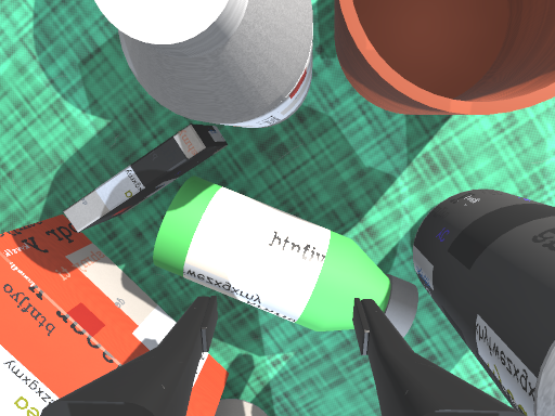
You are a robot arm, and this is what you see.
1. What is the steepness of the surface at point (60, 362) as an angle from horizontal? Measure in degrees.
0
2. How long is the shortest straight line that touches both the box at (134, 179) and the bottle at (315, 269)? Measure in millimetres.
5
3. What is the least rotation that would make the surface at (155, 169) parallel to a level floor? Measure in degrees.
1
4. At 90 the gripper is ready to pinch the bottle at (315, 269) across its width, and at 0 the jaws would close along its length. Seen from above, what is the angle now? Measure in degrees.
21
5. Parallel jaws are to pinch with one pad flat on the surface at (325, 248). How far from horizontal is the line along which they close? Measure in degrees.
36
